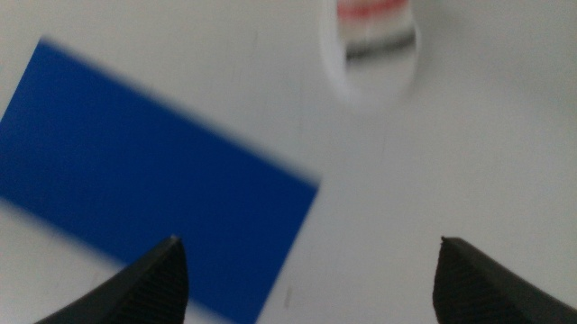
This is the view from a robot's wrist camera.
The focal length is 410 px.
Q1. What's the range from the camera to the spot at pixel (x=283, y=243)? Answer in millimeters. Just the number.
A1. 254

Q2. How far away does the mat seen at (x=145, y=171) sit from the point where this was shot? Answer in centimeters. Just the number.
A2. 25.5

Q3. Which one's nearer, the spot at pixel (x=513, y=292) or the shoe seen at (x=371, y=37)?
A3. spot at pixel (x=513, y=292)

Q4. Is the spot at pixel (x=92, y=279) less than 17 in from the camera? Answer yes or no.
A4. yes

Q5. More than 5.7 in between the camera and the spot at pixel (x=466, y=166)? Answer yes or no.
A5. yes

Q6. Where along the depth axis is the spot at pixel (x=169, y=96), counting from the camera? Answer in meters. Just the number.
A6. 0.257

